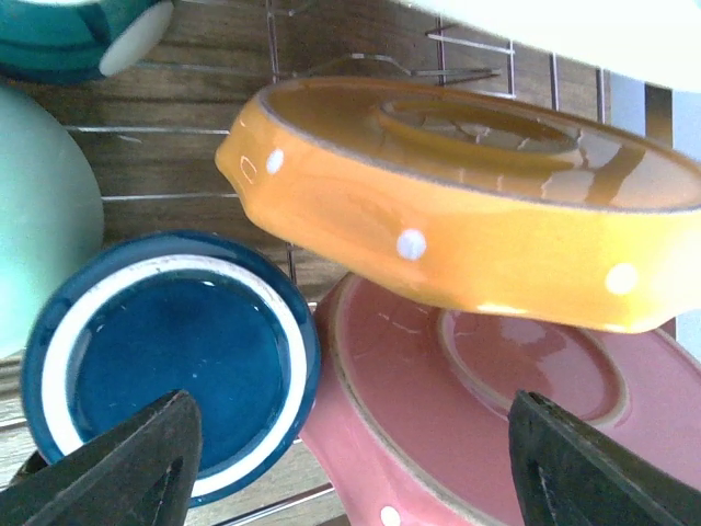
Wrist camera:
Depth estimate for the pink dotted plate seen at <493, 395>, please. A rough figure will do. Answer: 15 centimetres.
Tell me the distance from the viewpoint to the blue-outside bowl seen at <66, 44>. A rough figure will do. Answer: 15 centimetres.
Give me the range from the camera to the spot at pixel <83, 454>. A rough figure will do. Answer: 6 centimetres.
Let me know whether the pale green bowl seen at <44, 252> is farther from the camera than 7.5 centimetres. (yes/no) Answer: Yes.
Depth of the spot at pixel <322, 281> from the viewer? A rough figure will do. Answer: 26 centimetres.
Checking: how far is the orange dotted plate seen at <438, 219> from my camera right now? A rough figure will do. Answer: 10 centimetres.
